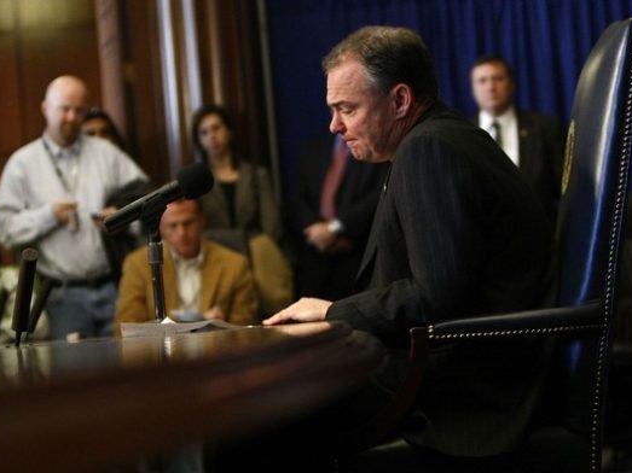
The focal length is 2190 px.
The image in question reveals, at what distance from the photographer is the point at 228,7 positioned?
10.0 metres

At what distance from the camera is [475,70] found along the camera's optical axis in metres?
8.73

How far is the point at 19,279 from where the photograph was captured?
351 centimetres

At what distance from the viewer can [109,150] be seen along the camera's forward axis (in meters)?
8.36

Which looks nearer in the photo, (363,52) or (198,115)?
(363,52)

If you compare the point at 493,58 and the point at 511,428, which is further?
the point at 493,58

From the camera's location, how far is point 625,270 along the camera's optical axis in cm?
815

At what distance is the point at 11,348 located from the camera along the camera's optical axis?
335 centimetres

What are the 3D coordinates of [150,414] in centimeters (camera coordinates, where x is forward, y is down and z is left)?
(122, 10, 9)

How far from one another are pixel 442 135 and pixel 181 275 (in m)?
4.24

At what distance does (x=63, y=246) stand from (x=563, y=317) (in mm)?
4925

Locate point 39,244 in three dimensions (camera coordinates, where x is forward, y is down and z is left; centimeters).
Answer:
(807, 3, 102)

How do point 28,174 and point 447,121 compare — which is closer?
point 447,121

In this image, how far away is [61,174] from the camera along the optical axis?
26.9ft

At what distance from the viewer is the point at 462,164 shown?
345 centimetres

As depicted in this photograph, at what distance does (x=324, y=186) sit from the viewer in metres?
8.79

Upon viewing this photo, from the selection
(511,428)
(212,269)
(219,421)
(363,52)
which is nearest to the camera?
(219,421)

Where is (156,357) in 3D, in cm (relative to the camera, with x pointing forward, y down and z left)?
(178, 10, 13)

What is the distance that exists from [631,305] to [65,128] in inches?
86.7

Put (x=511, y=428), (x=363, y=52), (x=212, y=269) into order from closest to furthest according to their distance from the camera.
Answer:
(x=511, y=428), (x=363, y=52), (x=212, y=269)

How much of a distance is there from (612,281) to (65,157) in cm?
507

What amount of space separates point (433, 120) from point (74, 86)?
15.4 ft

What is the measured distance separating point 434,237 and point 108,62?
22.6ft
